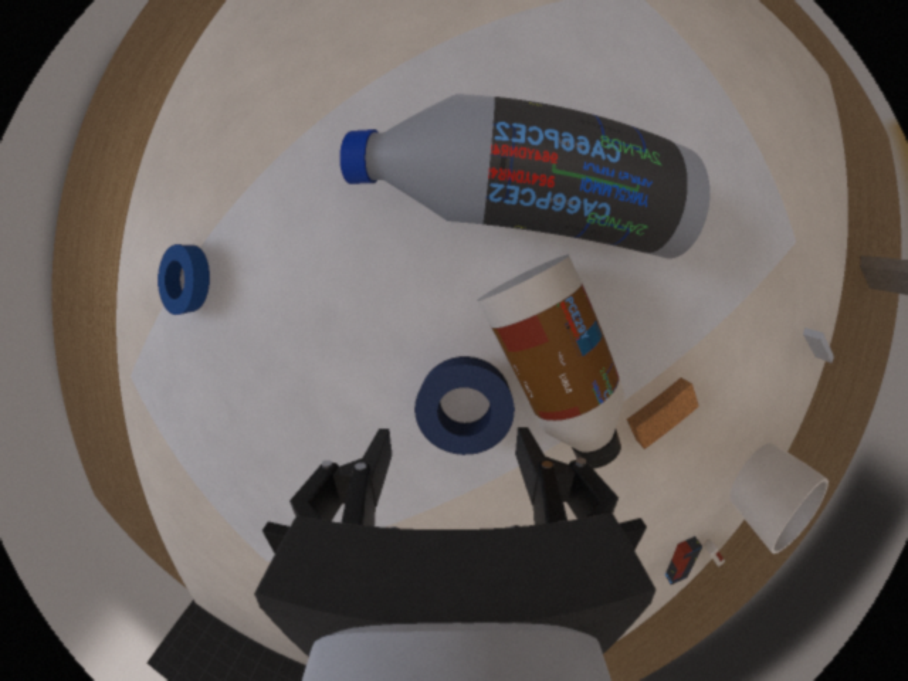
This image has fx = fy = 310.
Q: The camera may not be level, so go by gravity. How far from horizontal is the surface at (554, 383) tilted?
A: Approx. 26 degrees
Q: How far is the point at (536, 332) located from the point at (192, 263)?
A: Approx. 24.4 cm
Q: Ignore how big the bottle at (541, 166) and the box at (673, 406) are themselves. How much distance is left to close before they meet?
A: Approx. 9.3 cm
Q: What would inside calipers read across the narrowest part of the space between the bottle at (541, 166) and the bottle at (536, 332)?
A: Approx. 0.9 cm
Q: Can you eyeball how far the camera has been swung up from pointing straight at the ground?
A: Approx. 12 degrees
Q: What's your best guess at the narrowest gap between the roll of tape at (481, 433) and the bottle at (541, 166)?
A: Approx. 7.6 cm
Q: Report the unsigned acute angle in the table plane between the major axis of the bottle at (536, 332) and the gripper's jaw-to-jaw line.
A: Approx. 62 degrees
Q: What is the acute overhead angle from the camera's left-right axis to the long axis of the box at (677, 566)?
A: Approx. 80 degrees
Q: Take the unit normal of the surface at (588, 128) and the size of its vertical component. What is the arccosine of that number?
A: Approx. 20 degrees
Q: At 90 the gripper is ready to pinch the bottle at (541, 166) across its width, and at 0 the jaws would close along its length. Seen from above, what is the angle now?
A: Approx. 6 degrees
